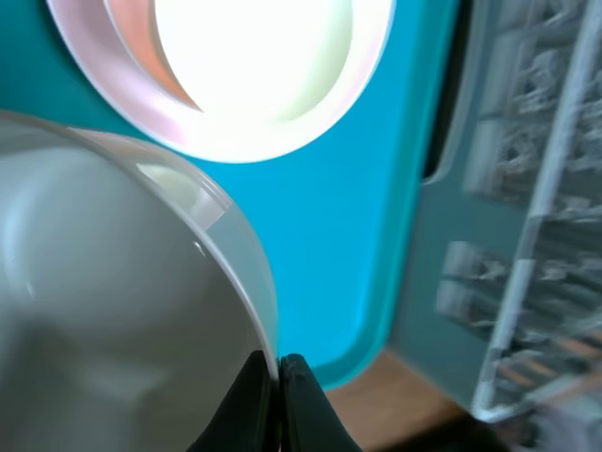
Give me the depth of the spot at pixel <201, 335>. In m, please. Maybe 0.139 metres.
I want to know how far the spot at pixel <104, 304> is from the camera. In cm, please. Around 14.1 centimetres.
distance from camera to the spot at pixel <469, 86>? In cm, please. Depth: 28.1 centimetres.
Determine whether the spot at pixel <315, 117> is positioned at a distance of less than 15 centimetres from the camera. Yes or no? No
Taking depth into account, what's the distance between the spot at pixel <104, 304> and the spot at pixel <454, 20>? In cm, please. My estimate is 28.2 centimetres.
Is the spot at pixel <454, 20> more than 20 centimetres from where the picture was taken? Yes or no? Yes
